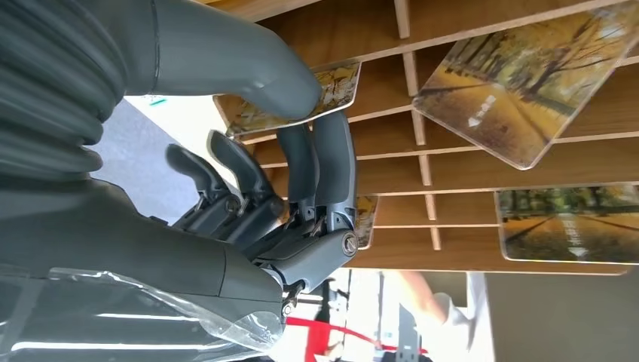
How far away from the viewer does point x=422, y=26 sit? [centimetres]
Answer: 13.1cm
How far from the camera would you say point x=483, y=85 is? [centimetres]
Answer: 13.0cm
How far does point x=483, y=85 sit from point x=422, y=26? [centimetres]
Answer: 3.4cm
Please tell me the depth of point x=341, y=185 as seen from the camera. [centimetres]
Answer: 14.2cm
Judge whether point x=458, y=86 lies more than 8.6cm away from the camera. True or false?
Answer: true
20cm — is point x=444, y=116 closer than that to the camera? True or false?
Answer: true
